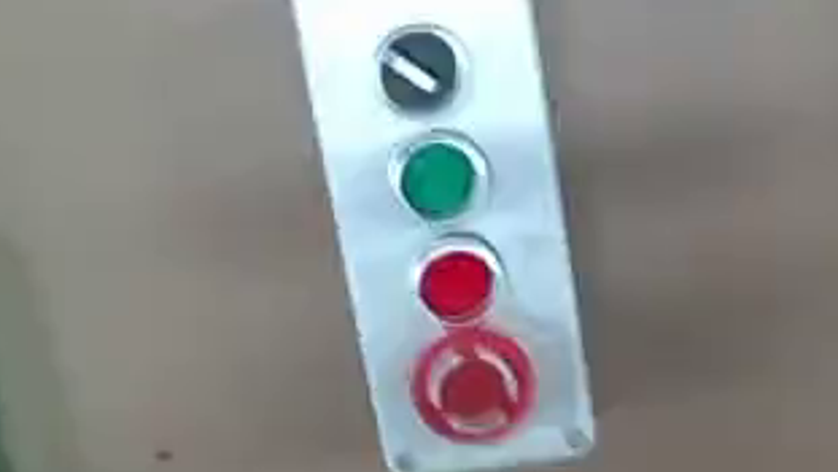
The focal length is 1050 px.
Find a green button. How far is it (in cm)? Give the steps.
Pixel: (437, 182)
Edge pixels: (412, 153), (465, 207)
Apparent size = √((465 − 412)² + (207 − 153)²) = 76 px
Real size ≈ 2.3 cm
Distance from the camera = focal length × real size / apparent size = 1050 × 2.3 / 76 = 31.8 cm
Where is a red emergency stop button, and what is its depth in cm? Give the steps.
Pixel: (472, 389)
Edge pixels: (413, 384), (532, 384)
Apparent size = 532 − 413 = 119 px
Real size ≈ 3.7 cm
Distance from the camera = focal length × real size / apparent size = 1050 × 3.7 / 119 = 32.6 cm
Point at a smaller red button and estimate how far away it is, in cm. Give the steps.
Pixel: (454, 284)
Edge pixels: (419, 285), (494, 285)
Apparent size = 494 − 419 = 75 px
Real size ≈ 2.4 cm
Distance from the camera = focal length × real size / apparent size = 1050 × 2.4 / 75 = 33.6 cm
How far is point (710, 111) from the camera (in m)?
0.39
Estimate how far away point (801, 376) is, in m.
0.42
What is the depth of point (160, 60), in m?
0.39
